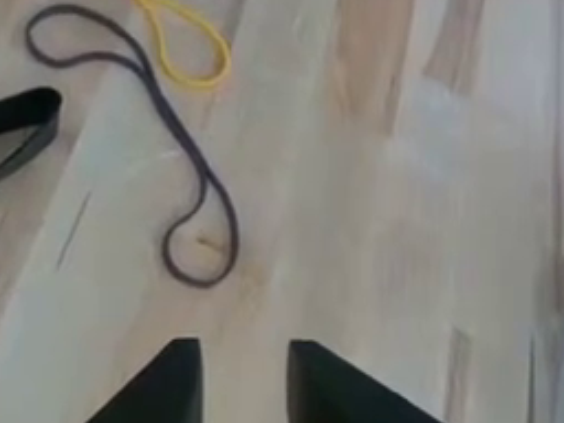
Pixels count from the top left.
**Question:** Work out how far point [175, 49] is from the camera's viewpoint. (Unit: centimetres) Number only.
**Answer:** 30.6

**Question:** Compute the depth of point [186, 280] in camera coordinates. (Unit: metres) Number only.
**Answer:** 0.265

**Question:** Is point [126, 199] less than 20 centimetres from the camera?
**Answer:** no

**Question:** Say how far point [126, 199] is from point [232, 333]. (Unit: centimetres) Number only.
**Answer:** 6.4

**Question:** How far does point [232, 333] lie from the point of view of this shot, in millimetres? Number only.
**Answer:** 265

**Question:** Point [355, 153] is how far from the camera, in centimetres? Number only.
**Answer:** 33.3

